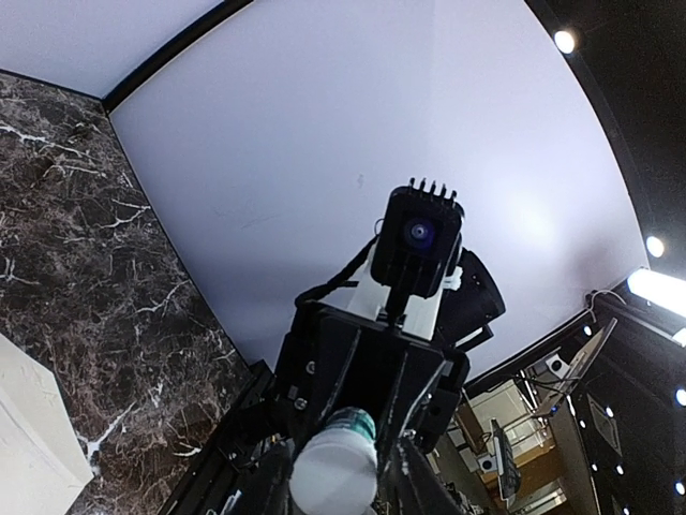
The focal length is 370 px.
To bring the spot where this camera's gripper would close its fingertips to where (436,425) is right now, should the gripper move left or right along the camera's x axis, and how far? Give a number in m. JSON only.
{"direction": "right", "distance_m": 0.055}

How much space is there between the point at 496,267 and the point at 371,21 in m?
0.582

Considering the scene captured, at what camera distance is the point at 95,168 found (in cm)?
56.8

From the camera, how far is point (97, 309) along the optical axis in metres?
0.433

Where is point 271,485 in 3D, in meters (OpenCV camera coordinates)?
(-0.014, 0.050, 0.070)

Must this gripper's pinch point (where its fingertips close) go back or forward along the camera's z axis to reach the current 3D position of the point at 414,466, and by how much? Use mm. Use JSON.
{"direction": "back", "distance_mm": 17}

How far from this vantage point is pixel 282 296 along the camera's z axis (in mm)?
772

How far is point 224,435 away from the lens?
20.57 inches

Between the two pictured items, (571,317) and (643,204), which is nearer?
(571,317)

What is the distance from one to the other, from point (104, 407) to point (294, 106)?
0.635 meters

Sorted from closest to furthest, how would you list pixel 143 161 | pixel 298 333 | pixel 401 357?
pixel 401 357
pixel 298 333
pixel 143 161

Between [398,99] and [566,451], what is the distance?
605.2 cm

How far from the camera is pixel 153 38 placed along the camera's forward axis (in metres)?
0.642

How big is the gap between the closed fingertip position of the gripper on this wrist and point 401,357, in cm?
9.2

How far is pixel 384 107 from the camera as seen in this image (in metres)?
0.693

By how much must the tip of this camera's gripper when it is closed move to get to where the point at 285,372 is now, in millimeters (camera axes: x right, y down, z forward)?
(-31, 12, 115)

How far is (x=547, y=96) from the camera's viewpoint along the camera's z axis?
25.29 inches

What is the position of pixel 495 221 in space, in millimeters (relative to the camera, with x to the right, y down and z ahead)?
(330, -76, 700)

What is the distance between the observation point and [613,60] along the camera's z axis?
1745 millimetres

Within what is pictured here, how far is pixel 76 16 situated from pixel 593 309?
1191 millimetres

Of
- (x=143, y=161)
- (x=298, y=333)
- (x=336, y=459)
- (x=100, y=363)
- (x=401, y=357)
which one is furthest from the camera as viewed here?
(x=143, y=161)

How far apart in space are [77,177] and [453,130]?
0.707m

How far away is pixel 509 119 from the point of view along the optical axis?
0.664 meters

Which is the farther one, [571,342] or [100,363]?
[571,342]

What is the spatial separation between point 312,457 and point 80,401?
391 millimetres

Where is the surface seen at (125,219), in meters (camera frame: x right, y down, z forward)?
(-0.379, -0.072, 0.595)

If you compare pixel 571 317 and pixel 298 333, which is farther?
pixel 571 317
